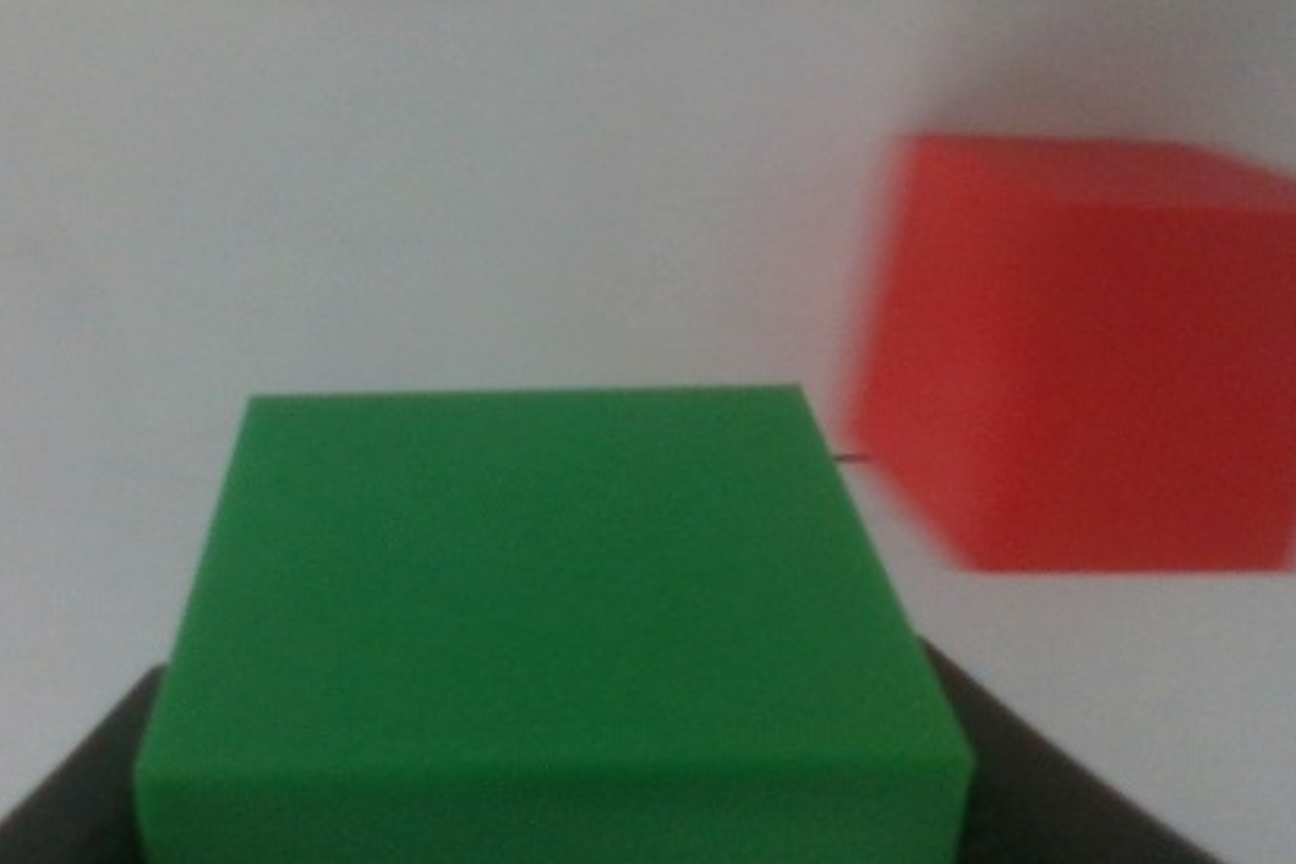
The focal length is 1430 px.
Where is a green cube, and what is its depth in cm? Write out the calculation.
Pixel: (553, 660)
Endpoints: (165, 679), (934, 679)
Apparent size = 934 - 165 = 769 px
Real size: about 5.5 cm
Depth = focal length * real size / apparent size = 1430 * 5.5 / 769 = 10.2 cm
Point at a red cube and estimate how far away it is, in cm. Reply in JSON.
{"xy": [1120, 351], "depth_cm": 17.1}
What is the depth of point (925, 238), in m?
0.202
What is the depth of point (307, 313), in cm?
21.0
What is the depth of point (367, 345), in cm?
21.3
